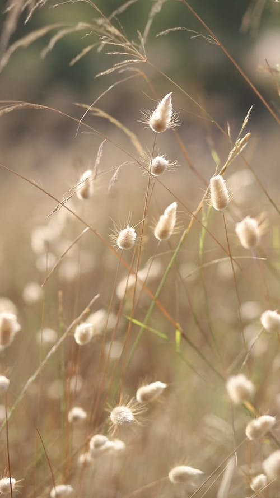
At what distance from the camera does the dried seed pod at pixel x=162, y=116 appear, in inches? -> Close to 23.5 inches.
